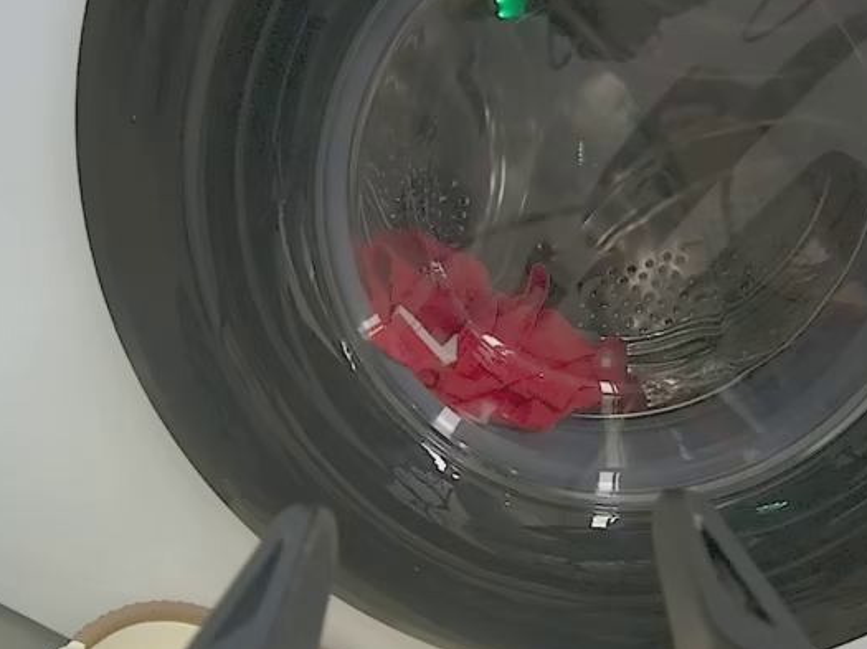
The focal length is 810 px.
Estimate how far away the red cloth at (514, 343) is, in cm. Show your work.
True size ≈ 14.3 cm
Edge pixels: (373, 306), (628, 374)
Apparent size = √((628 − 373)² + (374 − 306)²) = 264 px
Distance = focal length × true size ÷ apparent size = 810 × 14.3 ÷ 264 = 43.9 cm
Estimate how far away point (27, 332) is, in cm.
39.7
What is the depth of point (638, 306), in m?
0.43
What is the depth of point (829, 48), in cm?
32.9
